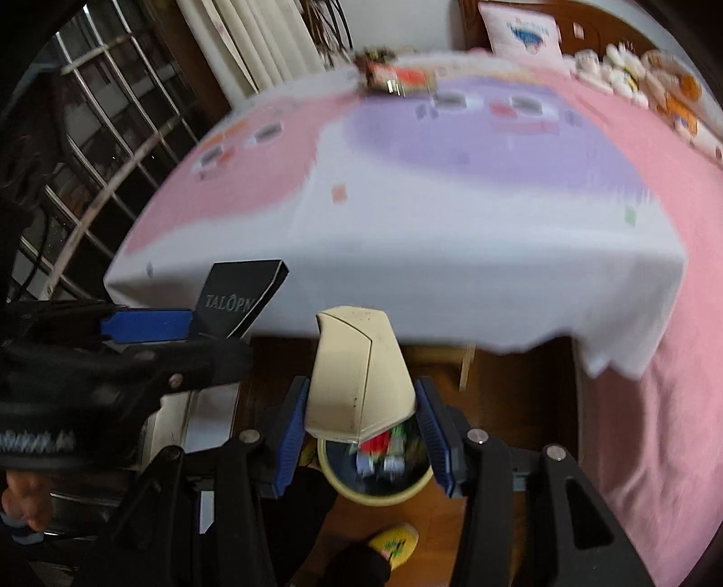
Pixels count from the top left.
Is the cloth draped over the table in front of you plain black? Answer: No, it is mostly white with pink and purple patterns.
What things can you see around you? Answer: A cloth-covered table, a pillow, plush toys, a curtain, window bars, a round bin and a yellow shoe.
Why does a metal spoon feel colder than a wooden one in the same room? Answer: Metal conducts heat away from your hand faster than wood does.
The point at (565,411) and the bin at (384,492): distance, in m? Answer: 0.439 metres
Work out how far the point at (246,228) is from the camera's viewpoint. (in m) Answer: 0.209 metres
At what distance from the camera does the point at (529,382) appear, in m? Answer: 0.670 metres
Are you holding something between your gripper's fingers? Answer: Yes, a cream-colored object.
